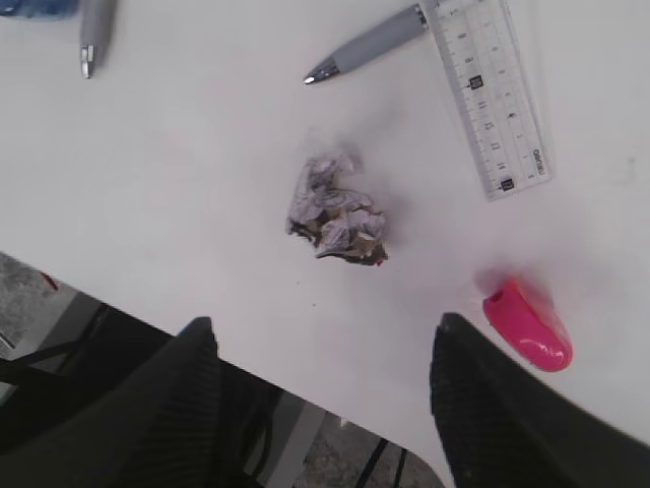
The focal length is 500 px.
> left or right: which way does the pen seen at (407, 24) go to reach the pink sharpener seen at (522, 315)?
right
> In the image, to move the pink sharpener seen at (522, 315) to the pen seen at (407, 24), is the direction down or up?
up
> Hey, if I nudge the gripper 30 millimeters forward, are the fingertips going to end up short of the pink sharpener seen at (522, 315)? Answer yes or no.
yes
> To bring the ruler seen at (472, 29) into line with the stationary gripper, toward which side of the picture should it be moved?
left
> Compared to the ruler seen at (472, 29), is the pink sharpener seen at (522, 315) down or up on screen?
down
